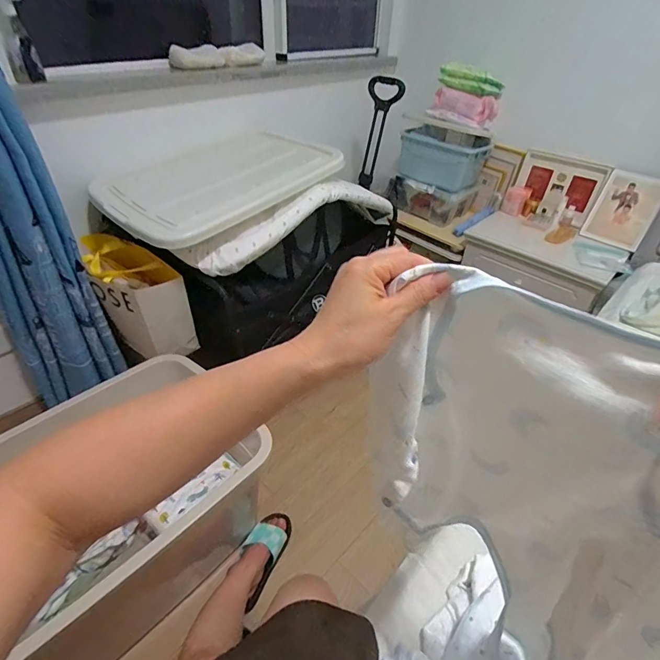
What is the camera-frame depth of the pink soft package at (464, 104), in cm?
166.5
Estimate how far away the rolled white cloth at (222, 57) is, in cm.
133.9
